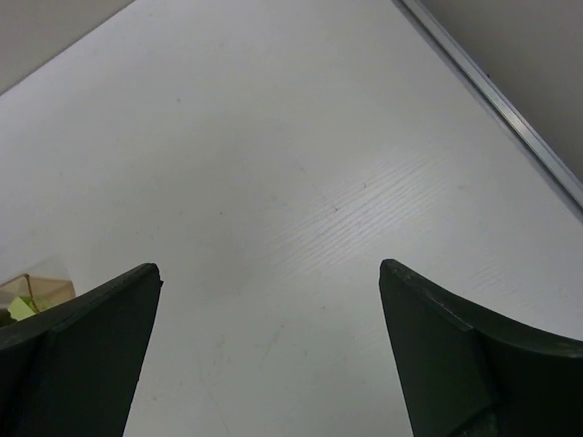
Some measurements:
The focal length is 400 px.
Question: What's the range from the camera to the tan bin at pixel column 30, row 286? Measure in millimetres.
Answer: That's 417 millimetres.

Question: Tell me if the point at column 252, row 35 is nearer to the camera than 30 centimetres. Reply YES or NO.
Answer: NO

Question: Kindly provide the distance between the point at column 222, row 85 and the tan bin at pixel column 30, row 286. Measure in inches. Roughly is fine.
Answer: Close to 12 inches.

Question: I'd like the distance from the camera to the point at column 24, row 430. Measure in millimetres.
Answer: I'd say 71 millimetres.

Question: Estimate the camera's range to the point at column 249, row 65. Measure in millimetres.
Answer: The depth is 461 millimetres.

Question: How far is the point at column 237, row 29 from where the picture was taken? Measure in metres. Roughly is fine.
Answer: It's about 0.48 metres away.

